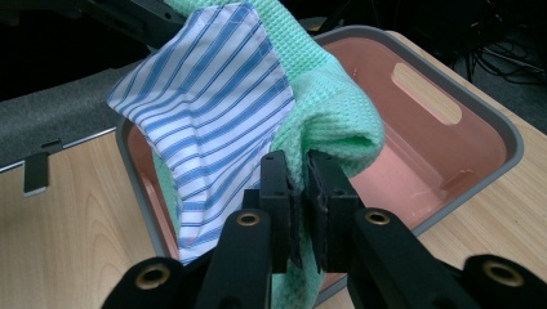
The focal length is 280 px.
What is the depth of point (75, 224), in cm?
25.6
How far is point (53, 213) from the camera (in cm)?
26.3
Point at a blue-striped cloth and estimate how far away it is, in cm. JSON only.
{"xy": [204, 97], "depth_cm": 12.8}
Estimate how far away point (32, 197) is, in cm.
27.1
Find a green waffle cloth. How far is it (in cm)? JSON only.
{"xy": [330, 125], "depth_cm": 9.3}
